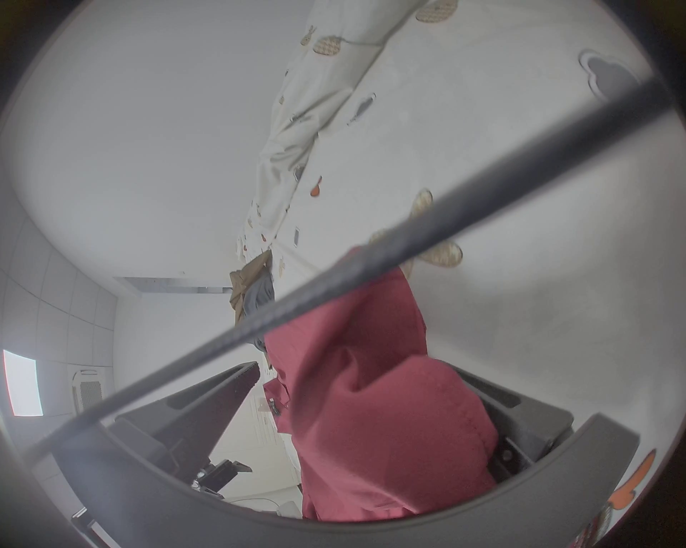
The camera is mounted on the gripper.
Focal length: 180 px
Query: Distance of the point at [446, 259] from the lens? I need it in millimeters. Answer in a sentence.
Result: From where the picture was taken, the point at [446, 259] is about 101 mm away.
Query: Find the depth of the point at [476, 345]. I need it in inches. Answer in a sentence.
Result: The point at [476, 345] has a depth from the camera of 3.2 in.
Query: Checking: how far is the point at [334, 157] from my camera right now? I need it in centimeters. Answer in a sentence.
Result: The camera is separated from the point at [334, 157] by 22.7 cm.
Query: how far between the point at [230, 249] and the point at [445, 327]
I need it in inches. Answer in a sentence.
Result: The direct distance between the point at [230, 249] and the point at [445, 327] works out to 70.7 in.
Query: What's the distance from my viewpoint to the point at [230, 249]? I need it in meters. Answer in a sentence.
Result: The distance from the camera to the point at [230, 249] is 1.515 m.
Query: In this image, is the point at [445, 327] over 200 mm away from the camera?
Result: No
